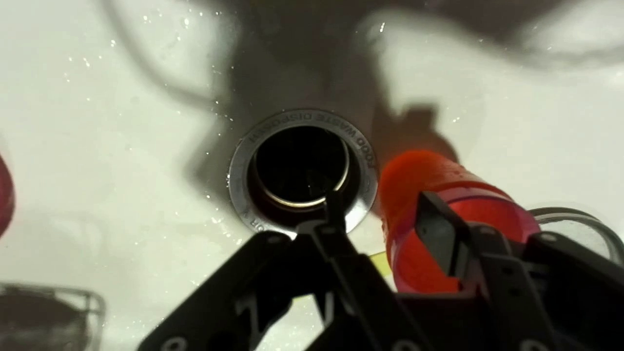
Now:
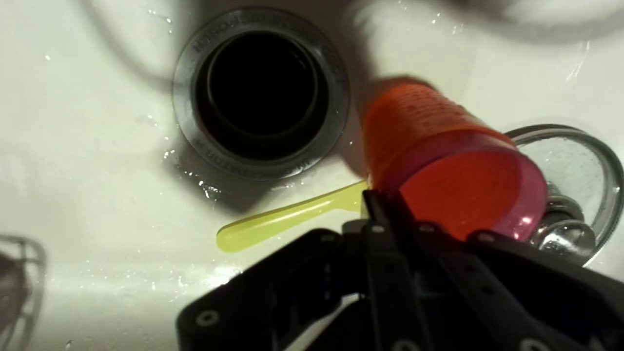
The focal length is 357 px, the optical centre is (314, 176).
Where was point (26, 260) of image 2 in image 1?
[89, 311]
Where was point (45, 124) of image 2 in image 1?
[121, 198]
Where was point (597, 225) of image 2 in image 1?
hidden
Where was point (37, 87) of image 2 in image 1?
[119, 170]
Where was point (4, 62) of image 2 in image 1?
[96, 151]
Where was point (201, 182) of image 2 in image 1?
hidden
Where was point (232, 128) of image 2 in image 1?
[275, 201]
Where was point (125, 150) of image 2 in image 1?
[183, 220]
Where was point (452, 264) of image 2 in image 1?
on the gripper
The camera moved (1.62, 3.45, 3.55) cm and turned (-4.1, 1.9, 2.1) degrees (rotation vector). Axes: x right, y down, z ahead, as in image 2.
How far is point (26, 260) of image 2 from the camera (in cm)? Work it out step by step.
Same point in image 1: (89, 311)
Lens distortion: small
Corrected for the turn = (89, 311) rotated by (4.1, -1.9, -2.1) degrees = (83, 293)
Shift in x = 83 − 26 = 57 px
Pixels from centre = 83 − 314 = -231 px
Depth = (focal length × move right − pixels from centre × move ahead) ÷ shift = (357 × 1.62 − (-231) × 3.55) ÷ 57 = (578.34 − (-820.05)) ÷ 57 = 1398.39 ÷ 57 = 24.5 cm
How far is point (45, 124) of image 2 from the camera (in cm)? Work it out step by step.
Same point in image 1: (121, 198)
Lens distortion: small
Corrected for the turn = (121, 198) rotated by (4.1, -1.9, -2.1) degrees = (106, 180)
Shift in x = 106 − 45 = 61 px
Pixels from centre = 106 − 314 = -208 px
Depth = (focal length × move right − pixels from centre × move ahead) ÷ shift = (357 × 1.62 − (-208) × 3.55) ÷ 61 = (578.34 − (-738.4)) ÷ 61 = 1316.74 ÷ 61 = 21.6 cm
